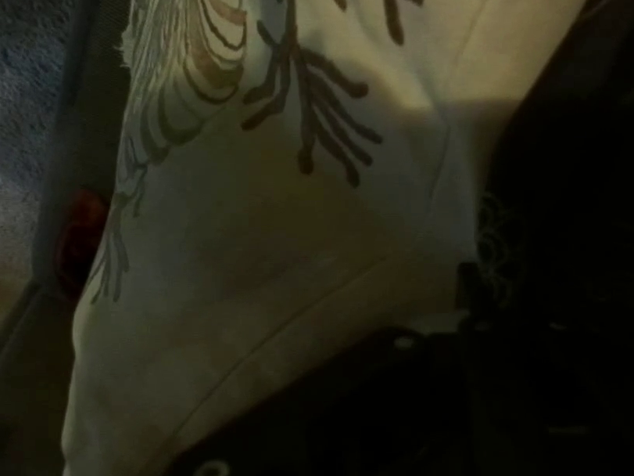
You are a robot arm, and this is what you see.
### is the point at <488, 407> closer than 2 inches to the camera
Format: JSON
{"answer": false}

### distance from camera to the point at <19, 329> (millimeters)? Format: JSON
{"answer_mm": 1223}

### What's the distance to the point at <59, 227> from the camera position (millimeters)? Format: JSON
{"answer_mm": 1088}

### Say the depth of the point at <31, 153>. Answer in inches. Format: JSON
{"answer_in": 62}

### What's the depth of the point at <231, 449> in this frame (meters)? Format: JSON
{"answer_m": 0.09}

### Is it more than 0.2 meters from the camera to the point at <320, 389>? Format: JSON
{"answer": false}

